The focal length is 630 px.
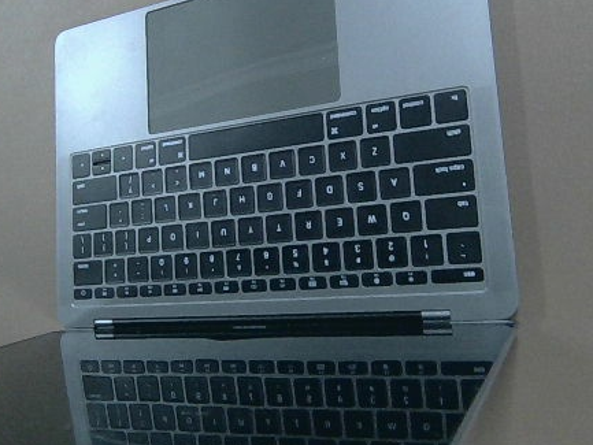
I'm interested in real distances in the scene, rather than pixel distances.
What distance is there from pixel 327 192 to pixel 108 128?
0.562 ft

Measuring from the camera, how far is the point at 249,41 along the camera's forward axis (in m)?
0.389

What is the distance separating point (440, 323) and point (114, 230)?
22.4cm

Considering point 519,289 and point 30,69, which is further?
point 30,69

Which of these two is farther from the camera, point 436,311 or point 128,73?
point 128,73

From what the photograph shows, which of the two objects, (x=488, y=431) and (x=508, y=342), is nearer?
(x=508, y=342)

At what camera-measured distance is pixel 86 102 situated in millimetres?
444

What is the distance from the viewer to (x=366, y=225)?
1.150 ft

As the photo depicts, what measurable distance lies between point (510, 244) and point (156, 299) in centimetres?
22.0

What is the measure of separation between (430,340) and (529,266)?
63 millimetres

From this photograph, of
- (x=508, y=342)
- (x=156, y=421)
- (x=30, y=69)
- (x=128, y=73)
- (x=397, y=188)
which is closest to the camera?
(x=156, y=421)

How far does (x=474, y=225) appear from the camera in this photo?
326 mm

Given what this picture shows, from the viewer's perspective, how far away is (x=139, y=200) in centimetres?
41.8

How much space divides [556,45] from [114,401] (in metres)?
0.278

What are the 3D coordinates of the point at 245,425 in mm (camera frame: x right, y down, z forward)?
(-19, 76, 244)

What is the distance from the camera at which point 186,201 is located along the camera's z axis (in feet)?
1.319

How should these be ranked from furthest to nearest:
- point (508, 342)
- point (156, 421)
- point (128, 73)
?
point (128, 73) → point (508, 342) → point (156, 421)

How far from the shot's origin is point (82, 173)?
44.1 cm

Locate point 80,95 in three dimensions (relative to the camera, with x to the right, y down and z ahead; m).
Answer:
(-0.155, -0.091, 0.447)

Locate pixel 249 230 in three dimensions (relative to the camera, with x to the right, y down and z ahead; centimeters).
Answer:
(-2.8, 0.5, 38.2)

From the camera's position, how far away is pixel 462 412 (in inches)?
8.80

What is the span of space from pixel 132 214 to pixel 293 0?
6.83 inches

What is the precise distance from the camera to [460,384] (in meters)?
0.253
